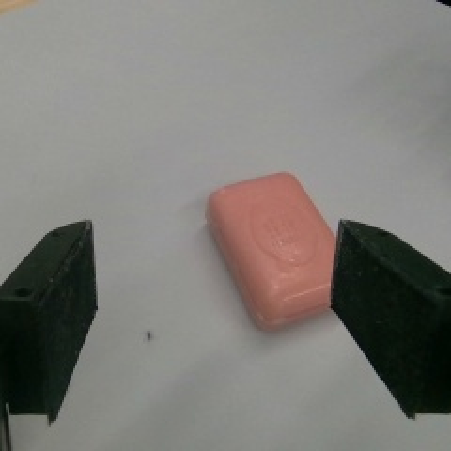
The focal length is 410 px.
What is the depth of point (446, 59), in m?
0.337
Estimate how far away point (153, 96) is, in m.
0.304
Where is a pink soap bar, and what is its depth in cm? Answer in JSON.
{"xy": [271, 230], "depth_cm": 20.5}
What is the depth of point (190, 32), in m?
0.354
